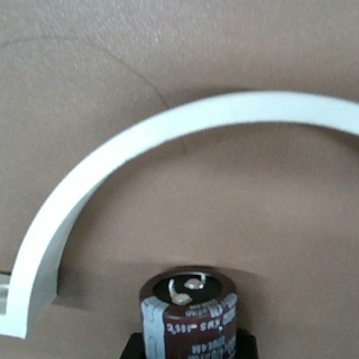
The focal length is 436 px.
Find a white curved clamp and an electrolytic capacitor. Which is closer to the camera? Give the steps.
White curved clamp: pixel (310, 110), depth ~ 10.8 cm
Electrolytic capacitor: pixel (189, 349), depth ~ 12.8 cm
Comparison: 10.8 < 12.8
Closer: white curved clamp
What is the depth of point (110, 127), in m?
0.138
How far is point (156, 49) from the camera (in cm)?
13.0
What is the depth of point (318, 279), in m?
0.148
